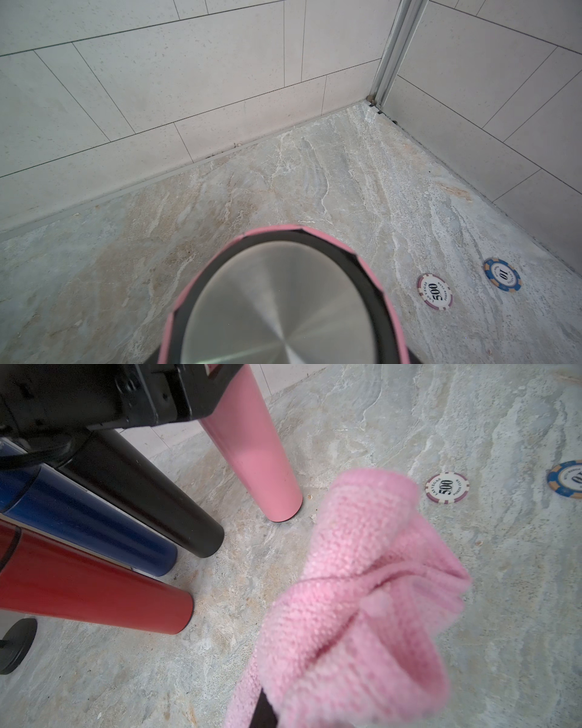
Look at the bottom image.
What is the depth value of the blue thermos at pixel (78, 515)? Answer in a sentence.
Answer: Measured from the camera, the blue thermos at pixel (78, 515) is 26.0 cm away.
Does a 10 cm opening suffice to grasp the black thermos at pixel (141, 496) across its width? Return a boolean.
Answer: True
Report the depth value at the black thermos at pixel (141, 496). Answer in a sentence.
Answer: The black thermos at pixel (141, 496) appears at a camera distance of 24.1 cm.
I'm wondering how far the black thermos at pixel (141, 496) is from the red thermos at pixel (95, 584). Answer in a sentence.
Answer: The distance separating the red thermos at pixel (95, 584) and the black thermos at pixel (141, 496) is roughly 10.2 cm.
